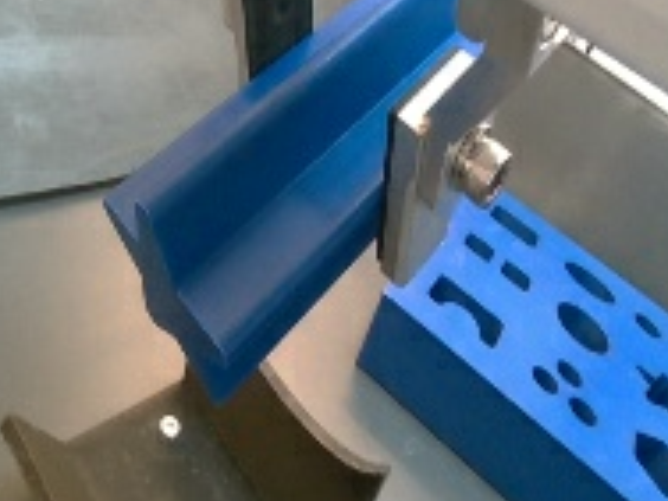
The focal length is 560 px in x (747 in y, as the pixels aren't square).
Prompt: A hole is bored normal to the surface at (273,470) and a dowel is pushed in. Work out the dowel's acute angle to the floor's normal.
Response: 90°

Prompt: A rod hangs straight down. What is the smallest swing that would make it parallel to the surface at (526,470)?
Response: 0°

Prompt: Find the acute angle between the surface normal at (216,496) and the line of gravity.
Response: 0°

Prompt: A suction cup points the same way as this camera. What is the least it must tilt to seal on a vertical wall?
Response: 30°

